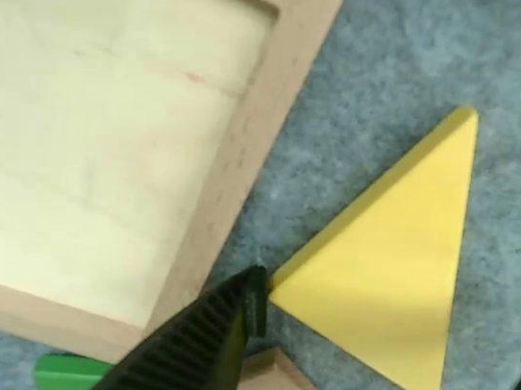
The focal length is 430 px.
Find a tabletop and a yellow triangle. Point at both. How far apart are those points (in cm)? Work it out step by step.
Tabletop: pixel (512, 54), depth ≈ 9.2 cm
Yellow triangle: pixel (388, 284), depth ≈ 10.7 cm
Difference in the image plane ≈ 5.6 cm
Depth difference = 10.7 - 9.2 = 1.5 cm
Total distance = √(difference in the image plane² + depth difference²) = √(5.6² + 1.5²) = 5.8 cm
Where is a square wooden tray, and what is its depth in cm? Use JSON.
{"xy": [262, 131], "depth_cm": 9.2}
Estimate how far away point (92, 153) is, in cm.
10.3
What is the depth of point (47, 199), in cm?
11.0
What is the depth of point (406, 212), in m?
0.096
